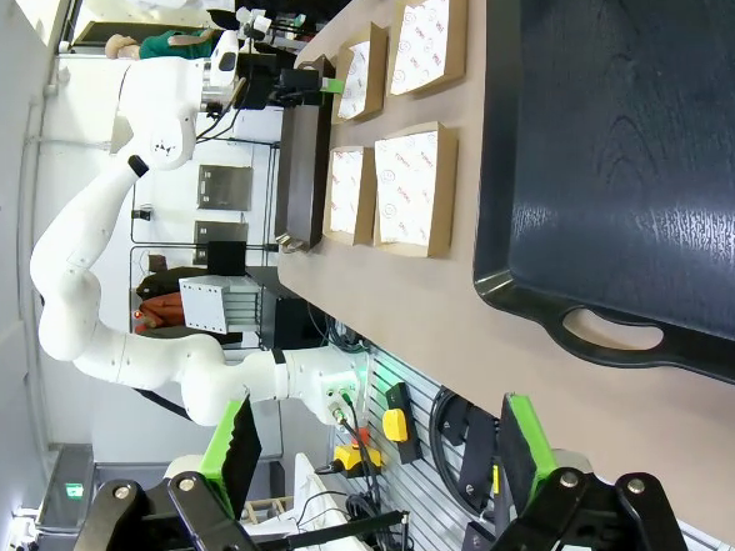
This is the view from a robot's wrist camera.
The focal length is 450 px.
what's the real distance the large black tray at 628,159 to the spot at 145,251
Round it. 410 centimeters.
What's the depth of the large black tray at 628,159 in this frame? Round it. 28 centimeters.
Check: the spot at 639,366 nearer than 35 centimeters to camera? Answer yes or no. Yes.
